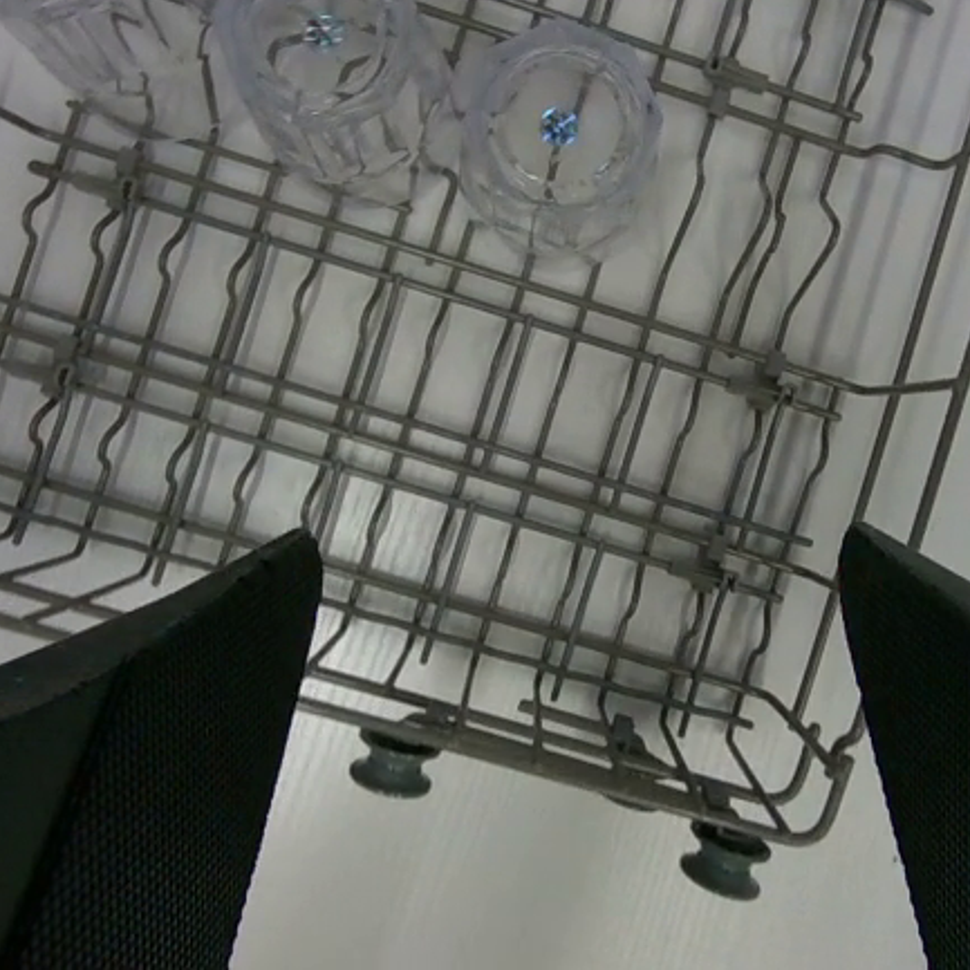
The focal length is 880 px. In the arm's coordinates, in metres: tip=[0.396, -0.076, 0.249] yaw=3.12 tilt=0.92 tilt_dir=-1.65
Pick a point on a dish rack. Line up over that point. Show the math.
Dish rack: at (576, 489)
Spot straight below the gripper: (540, 500)
Offset right in the image ≈ 0.017 m
Offset up in the image ≈ 0.005 m
Image right, in the arm's axes = (cos(yaw), sin(yaw)) = (cos(3.12), sin(3.12)) = (-1.000, 0.022)
Image up, in the arm's axes = (-sin(yaw), cos(yaw)) = (-0.022, -1.000)
Move = offset right × image right + offset up × image up = 0.017 × (-1.000, 0.022) + 0.005 × (-0.022, -1.000) = (-0.017, -0.005) m
New position = tip + move = (0.396, -0.076) + (-0.017, -0.005) = (0.379, -0.081) m
Distance to move = √((-0.017)² + (-0.005)²) = 0.018 m
Already lined up (within 0.02 m)? 0.018 < 0.02, so yes
